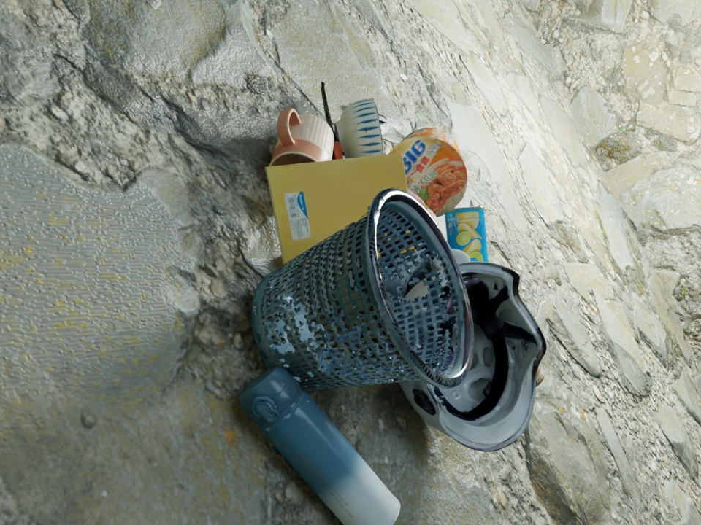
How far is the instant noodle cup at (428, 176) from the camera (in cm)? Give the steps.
Opposite edges: (415, 130), (454, 208)
Real span ≈ 15.5 cm
Span in pixels = √((454 − 415)² + (208 − 130)²) = 87 px
Focal length ≈ 670 px
Depth = focal length × real span ÷ span in pixels = 670 × 15.5 ÷ 87 = 119.4 cm
